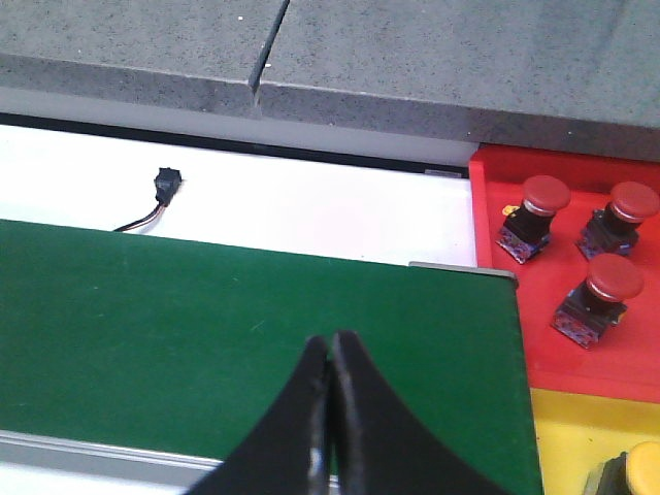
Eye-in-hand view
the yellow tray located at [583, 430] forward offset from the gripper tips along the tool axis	7.8 inches
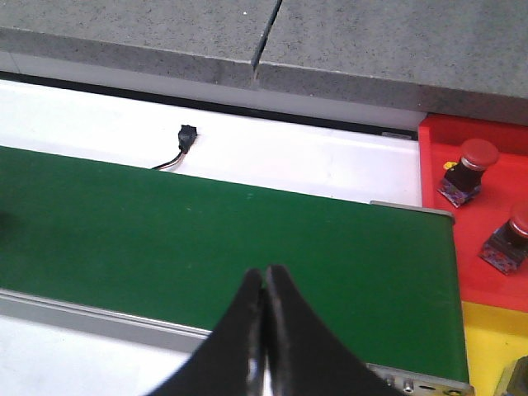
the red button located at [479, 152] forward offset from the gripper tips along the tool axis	12.2 inches
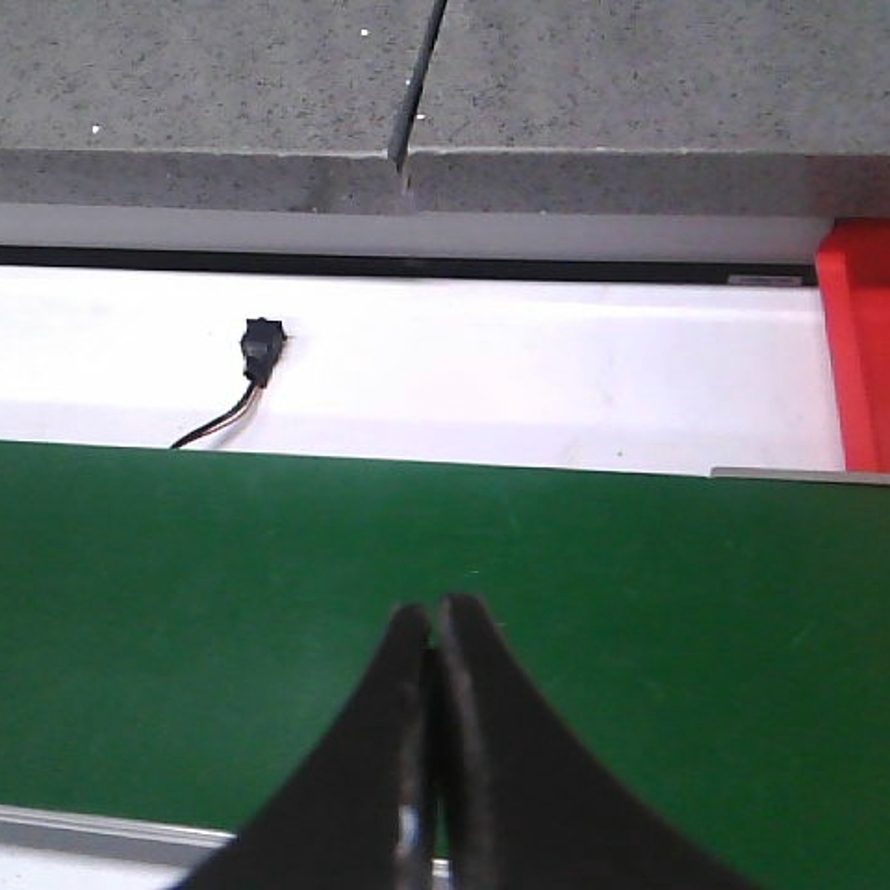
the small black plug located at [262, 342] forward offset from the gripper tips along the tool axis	15.4 inches
